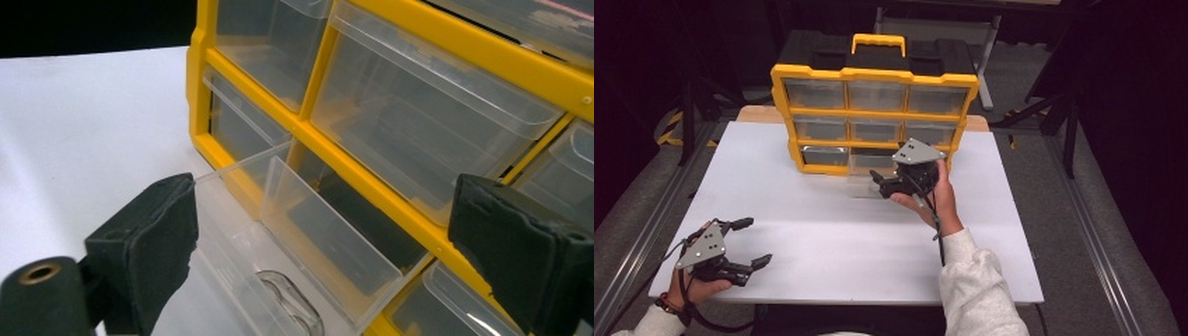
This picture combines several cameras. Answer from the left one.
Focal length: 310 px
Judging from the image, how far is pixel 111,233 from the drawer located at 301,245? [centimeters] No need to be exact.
About 19 cm, straight-line.

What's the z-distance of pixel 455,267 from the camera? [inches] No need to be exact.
About 6 in.

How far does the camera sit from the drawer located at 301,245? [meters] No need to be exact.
Around 0.24 m.

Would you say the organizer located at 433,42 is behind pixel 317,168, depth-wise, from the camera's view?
nope

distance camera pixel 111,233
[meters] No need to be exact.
Roughly 0.06 m from the viewpoint.

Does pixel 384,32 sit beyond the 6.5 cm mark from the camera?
yep

